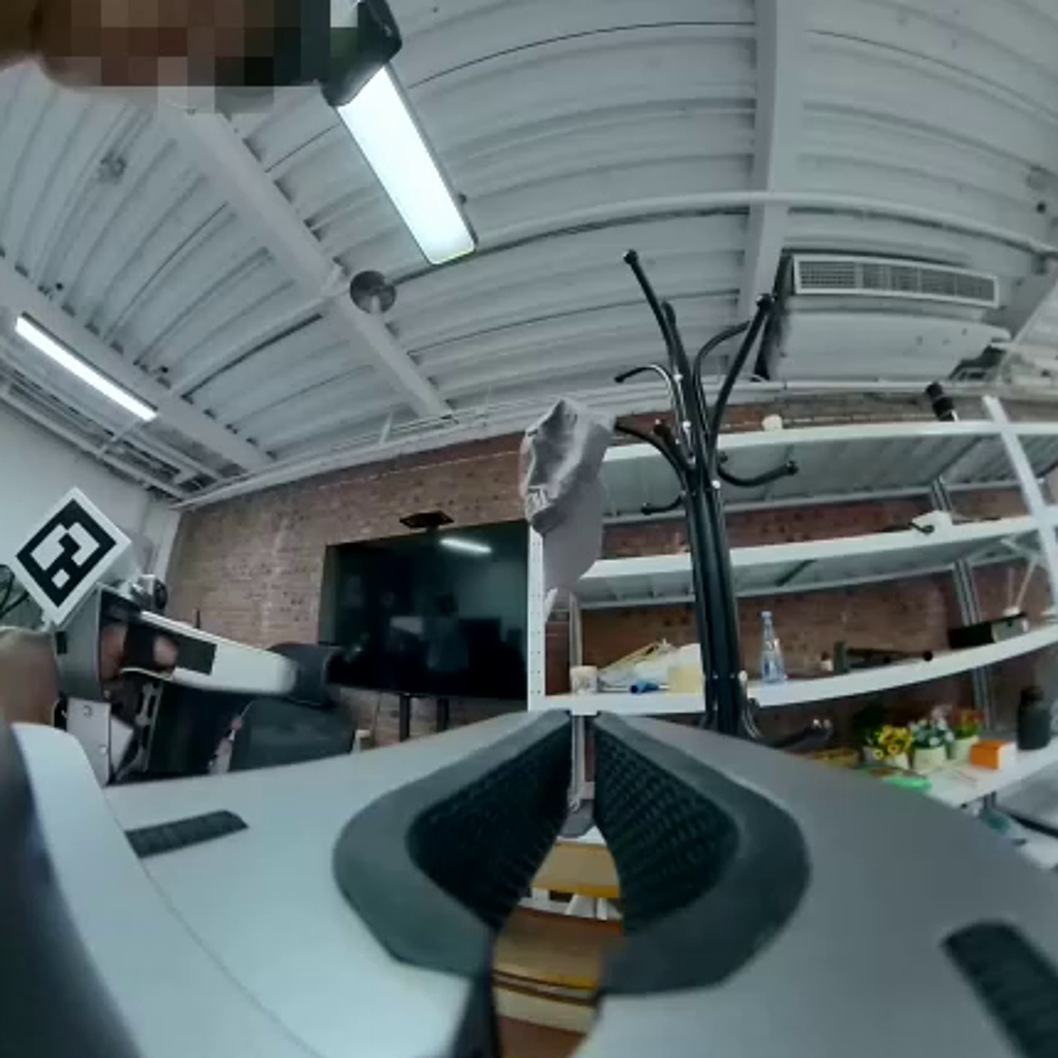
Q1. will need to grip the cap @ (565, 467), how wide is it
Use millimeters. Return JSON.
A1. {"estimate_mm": 107}

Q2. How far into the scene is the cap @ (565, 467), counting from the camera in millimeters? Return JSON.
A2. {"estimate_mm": 476}

